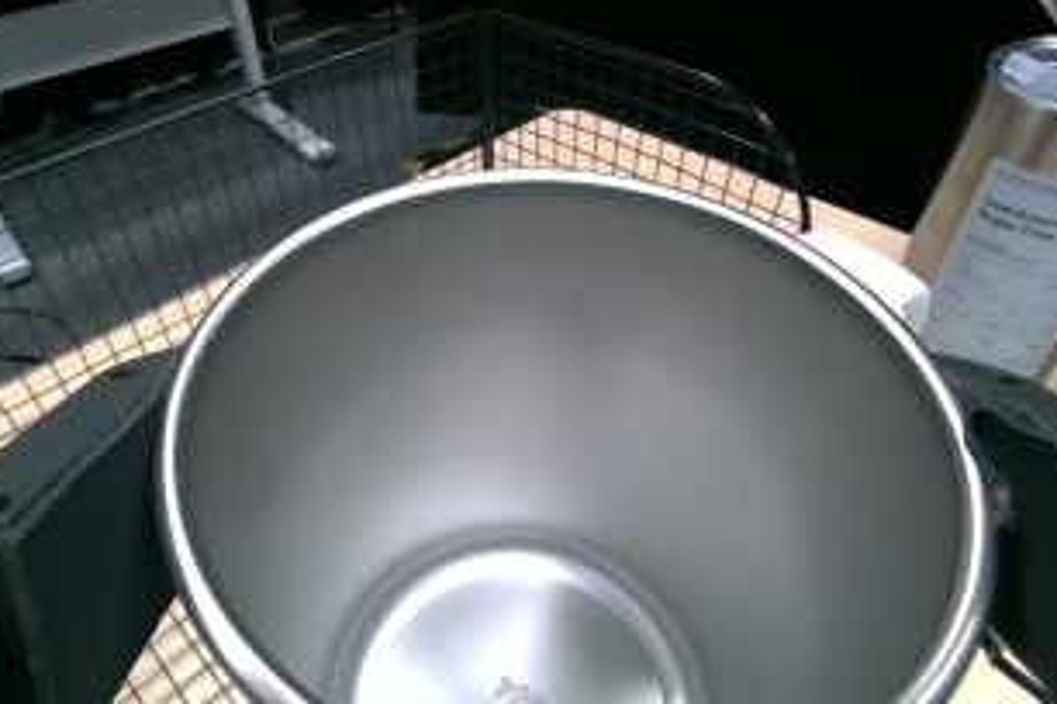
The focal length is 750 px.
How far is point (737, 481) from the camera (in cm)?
11.0
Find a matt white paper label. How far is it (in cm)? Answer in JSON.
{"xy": [1038, 257], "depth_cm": 33.0}
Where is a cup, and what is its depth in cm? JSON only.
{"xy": [568, 502], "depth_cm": 13.3}
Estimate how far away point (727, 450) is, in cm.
11.2
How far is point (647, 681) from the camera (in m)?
0.116
